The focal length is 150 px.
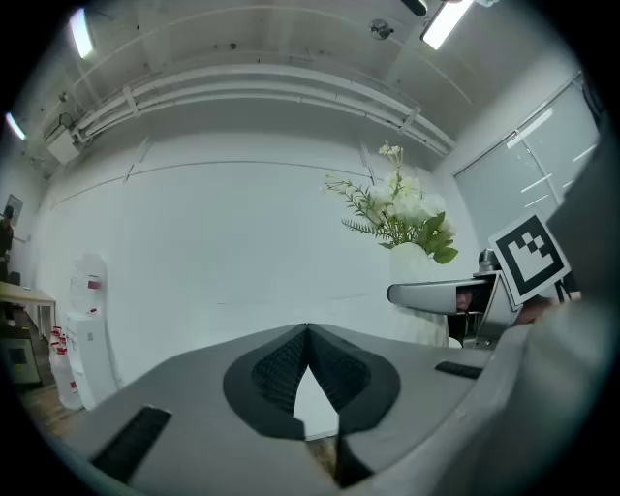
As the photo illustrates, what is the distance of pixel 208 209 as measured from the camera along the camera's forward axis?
1028 mm

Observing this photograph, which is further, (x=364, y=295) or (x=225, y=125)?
(x=225, y=125)

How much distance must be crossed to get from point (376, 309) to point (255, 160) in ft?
5.764

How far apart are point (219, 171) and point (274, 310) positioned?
1.301m

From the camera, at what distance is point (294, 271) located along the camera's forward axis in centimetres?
105.8

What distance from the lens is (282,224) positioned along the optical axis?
1.138 metres

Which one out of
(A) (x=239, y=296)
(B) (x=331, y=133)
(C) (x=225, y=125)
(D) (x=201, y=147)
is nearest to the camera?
(A) (x=239, y=296)

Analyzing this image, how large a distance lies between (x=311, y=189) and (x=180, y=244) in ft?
3.926

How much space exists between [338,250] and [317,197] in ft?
1.716

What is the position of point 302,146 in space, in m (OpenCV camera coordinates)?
(-0.089, -1.140, 1.441)

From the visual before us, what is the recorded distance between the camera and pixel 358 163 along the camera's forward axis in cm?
157.0

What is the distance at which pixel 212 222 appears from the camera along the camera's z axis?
3.316 ft

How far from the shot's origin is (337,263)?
3.778 ft

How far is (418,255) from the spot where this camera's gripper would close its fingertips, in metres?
0.158

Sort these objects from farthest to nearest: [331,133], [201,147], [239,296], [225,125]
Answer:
1. [331,133]
2. [225,125]
3. [201,147]
4. [239,296]

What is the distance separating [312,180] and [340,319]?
124.1 cm

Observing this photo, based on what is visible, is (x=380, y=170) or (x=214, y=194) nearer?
(x=214, y=194)

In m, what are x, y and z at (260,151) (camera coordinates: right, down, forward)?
(-0.518, -0.995, 1.294)

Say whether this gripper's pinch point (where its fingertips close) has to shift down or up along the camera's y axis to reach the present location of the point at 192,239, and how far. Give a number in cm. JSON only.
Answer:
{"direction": "up", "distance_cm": 12.0}

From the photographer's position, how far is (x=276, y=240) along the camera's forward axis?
3.579 feet

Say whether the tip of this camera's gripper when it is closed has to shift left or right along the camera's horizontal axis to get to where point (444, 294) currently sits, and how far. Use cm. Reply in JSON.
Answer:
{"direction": "right", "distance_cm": 13.0}

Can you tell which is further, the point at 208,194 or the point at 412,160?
the point at 412,160

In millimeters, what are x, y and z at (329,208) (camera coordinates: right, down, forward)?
(172, -359, 1284)

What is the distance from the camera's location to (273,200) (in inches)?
46.42

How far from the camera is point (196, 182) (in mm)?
1059

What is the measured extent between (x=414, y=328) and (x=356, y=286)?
1041 millimetres

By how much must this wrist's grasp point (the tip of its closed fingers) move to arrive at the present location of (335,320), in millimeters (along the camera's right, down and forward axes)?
(177, 479, 901)
